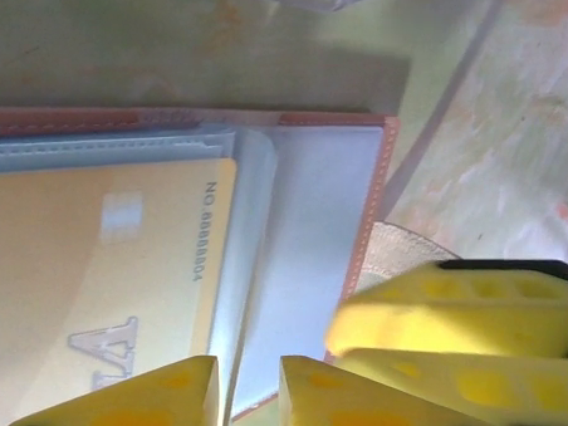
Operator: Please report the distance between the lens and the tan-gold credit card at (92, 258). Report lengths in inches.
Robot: About 3.7 in
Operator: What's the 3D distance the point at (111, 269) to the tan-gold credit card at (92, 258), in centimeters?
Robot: About 0.5 cm
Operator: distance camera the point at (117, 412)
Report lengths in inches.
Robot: About 2.7 in
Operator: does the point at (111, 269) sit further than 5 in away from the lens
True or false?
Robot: False
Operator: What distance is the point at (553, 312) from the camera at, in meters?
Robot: About 0.126 m
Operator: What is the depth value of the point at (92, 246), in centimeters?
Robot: About 9.2 cm
